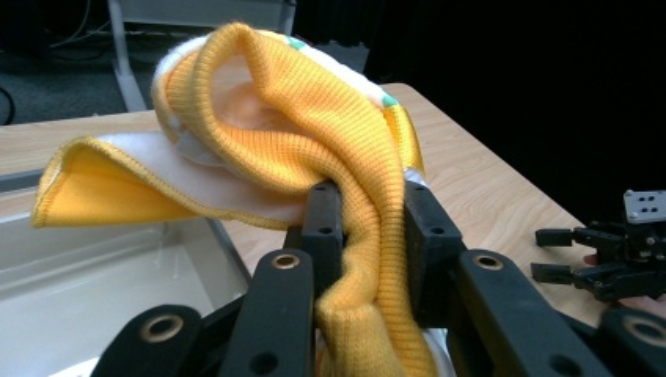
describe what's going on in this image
A black two-finger gripper is holding a bunched yellow ribbed fabric item with a white lining over a light wood table, next to a white bin and another gripper.
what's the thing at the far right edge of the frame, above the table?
It's a black robotic gripper with two fingers and a silver metal plate.
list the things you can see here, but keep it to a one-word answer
Fabric
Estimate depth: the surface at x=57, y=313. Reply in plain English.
Measured from the camera, the surface at x=57, y=313 is 24.2 centimetres away.
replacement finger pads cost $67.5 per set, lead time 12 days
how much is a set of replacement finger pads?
$67.5 per set
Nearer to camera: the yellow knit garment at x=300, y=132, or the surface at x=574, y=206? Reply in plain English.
In the depth comparison of the yellow knit garment at x=300, y=132 and the surface at x=574, y=206, the closer one is the yellow knit garment at x=300, y=132.
